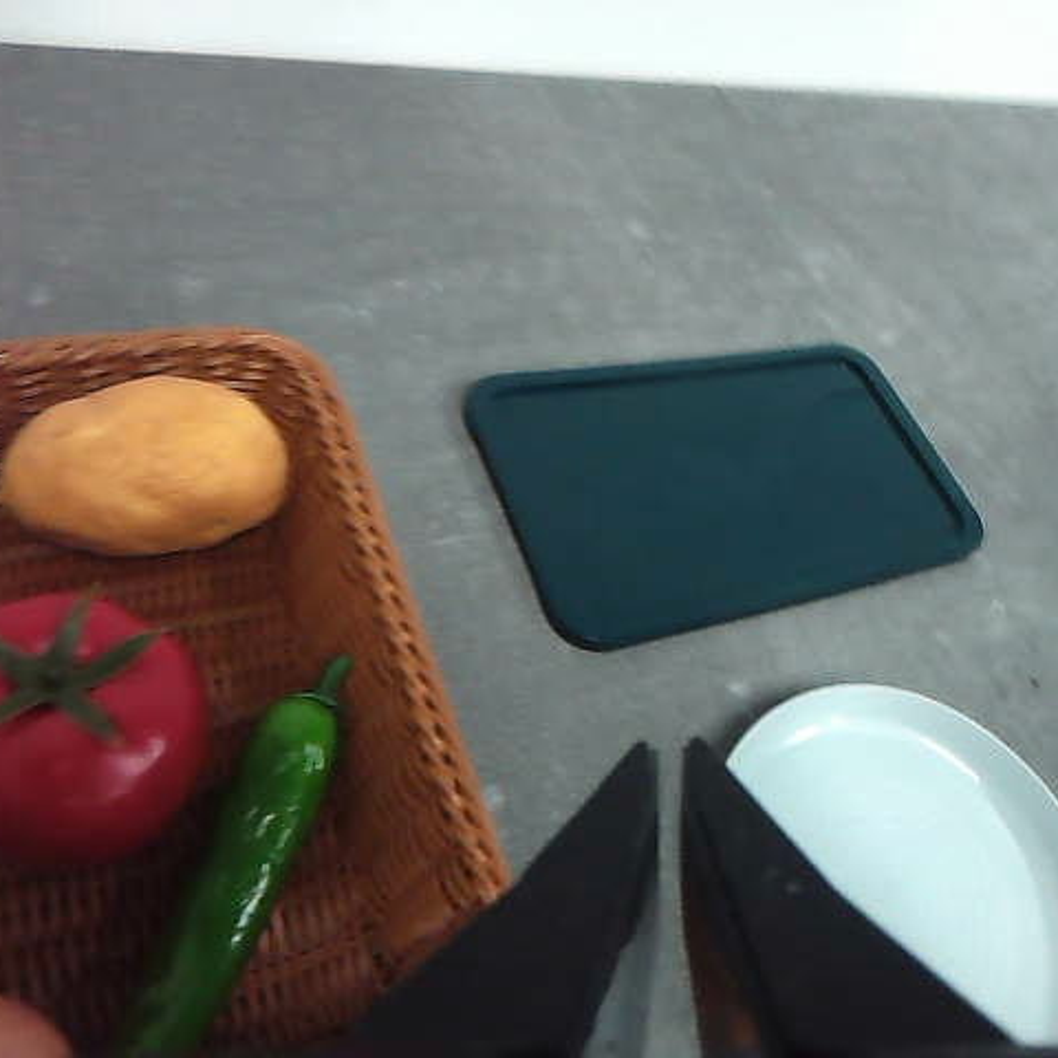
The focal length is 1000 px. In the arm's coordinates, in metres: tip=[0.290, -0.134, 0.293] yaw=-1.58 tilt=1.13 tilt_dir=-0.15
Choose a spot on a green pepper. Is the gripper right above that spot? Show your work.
Green pepper: at (247, 849)
Going straight down, the gripper lands: below the picture
Offset right in the picture ≈ -0.076 m
Offset up in the picture ≈ 0.082 m
Picture right, in the arm's axes = (cos(yaw), sin(yaw)) = (cos(-1.58), sin(-1.58)) = (-0.009, -1.000)
Picture up, in the arm's axes = (-sin(yaw), cos(yaw)) = (1.000, -0.009)
Move = offset right * picture right + offset up * picture up = -0.076 * (-0.009, -1.000) + 0.082 * (1.000, -0.009) = (0.083, 0.075) m
Target = tip + move = (0.290, -0.134) + (0.083, 0.075) = (0.373, -0.059) m
Distance to move = sqrt(0.083^2 + 0.075^2) = 0.112 m
Lined up (within 0.02 m)? 0.112 >= 0.02, so no
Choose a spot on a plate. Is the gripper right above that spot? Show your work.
Plate: at (940, 862)
Going straight down, the gripper lands: below the picture
Offset right in the picture ≈ 0.198 m
Offset up in the picture ≈ 0.130 m
Picture right, in the arm's axes = (cos(yaw), sin(yaw)) = (cos(-1.58), sin(-1.58)) = (-0.009, -1.000)
Picture up, in the arm's axes = (-sin(yaw), cos(yaw)) = (1.000, -0.009)
Move = offset right * picture right + offset up * picture up = 0.198 * (-0.009, -1.000) + 0.130 * (1.000, -0.009) = (0.128, -0.199) m
Target = tip + move = (0.290, -0.134) + (0.128, -0.199) = (0.418, -0.333) m
Distance to move = sqrt(0.128^2 + (-0.199)^2) = 0.237 m
Lined up (within 0.02 m)? 0.237 >= 0.02, so no
